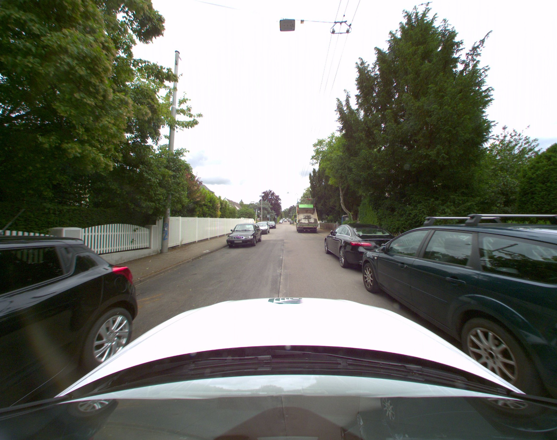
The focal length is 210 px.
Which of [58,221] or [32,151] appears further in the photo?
[58,221]

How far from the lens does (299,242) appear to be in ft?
47.2

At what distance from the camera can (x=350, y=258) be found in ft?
20.8

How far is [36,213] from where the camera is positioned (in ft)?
17.0

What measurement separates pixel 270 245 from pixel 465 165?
10377 mm

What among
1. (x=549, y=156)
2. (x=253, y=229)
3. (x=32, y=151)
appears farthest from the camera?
(x=253, y=229)

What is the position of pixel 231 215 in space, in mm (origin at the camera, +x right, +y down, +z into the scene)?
(-5889, -345, 24206)

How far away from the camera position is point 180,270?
682 centimetres

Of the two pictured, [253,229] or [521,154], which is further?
[253,229]

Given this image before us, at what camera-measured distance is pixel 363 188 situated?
513 inches

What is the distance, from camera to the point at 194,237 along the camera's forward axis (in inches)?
520

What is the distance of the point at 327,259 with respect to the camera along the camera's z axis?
320 inches

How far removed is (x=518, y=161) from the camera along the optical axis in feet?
32.0

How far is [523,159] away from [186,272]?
15613mm

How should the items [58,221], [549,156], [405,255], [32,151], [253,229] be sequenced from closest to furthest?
[405,255]
[32,151]
[58,221]
[549,156]
[253,229]

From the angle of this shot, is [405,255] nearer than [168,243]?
Yes

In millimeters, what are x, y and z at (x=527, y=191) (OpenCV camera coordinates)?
(8767, -965, 7467)

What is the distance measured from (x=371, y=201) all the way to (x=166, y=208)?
1168 cm

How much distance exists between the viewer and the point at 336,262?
7679 millimetres

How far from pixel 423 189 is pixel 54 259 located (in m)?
12.1

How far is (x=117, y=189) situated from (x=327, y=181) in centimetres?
1985

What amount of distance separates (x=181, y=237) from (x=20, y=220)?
6.79m

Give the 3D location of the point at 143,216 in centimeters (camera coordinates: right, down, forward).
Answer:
(-594, -10, 893)
